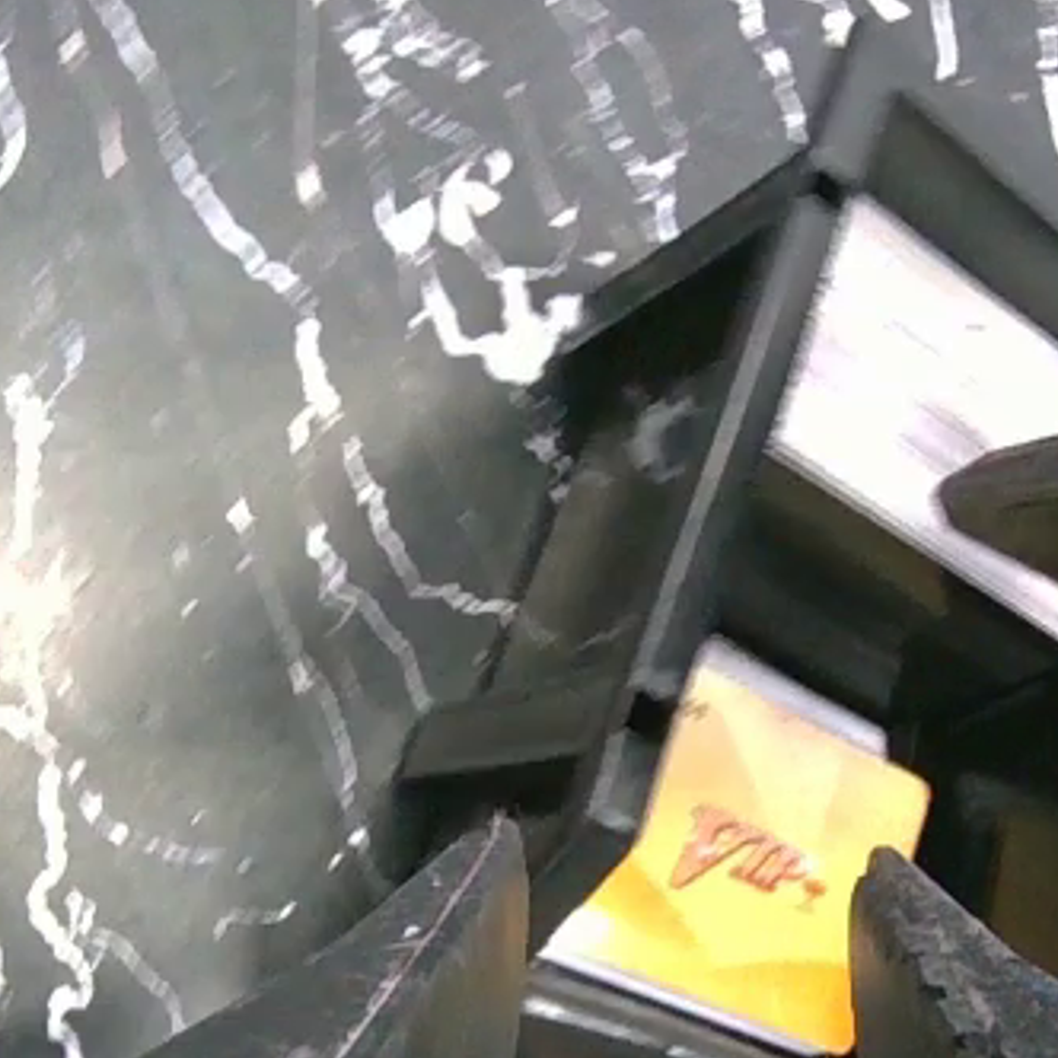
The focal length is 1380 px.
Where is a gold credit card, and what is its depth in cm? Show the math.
Location: (709, 925)
Endpoints: (696, 1005), (808, 704)
Apparent span = √((808 - 696)² + (1005 - 704)²) = 321 px
Real span ≈ 6.1 cm
Depth = focal length × real span / apparent span = 1380 × 6.1 / 321 = 26.2 cm
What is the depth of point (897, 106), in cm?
22.5
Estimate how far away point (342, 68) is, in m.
0.254
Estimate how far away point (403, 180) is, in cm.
25.9
